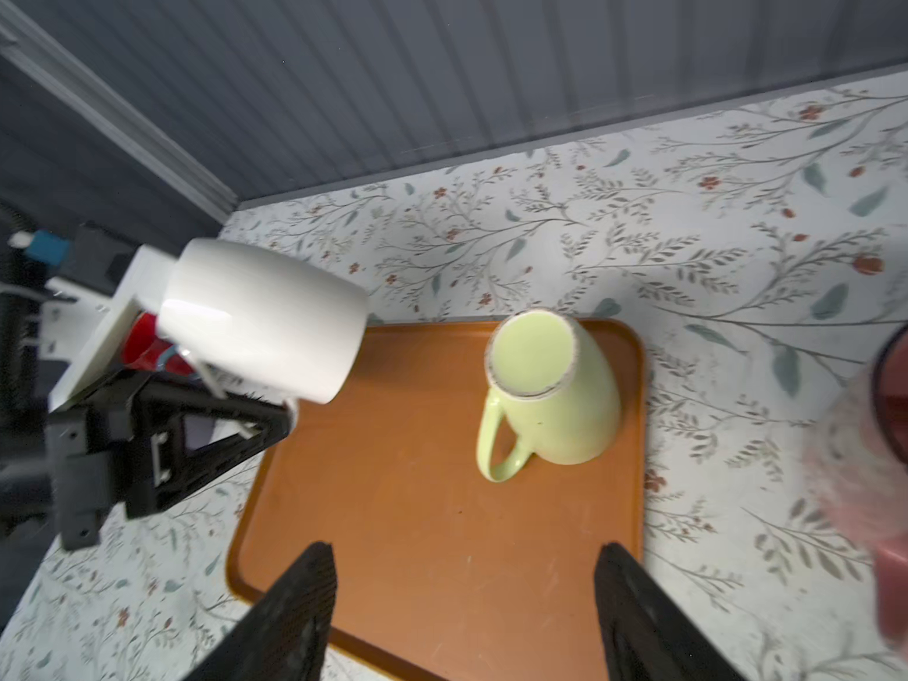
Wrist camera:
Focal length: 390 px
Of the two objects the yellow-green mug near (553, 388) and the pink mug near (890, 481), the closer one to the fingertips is the yellow-green mug.
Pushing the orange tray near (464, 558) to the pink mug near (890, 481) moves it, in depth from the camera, closer
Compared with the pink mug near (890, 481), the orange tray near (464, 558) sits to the left in the photo.
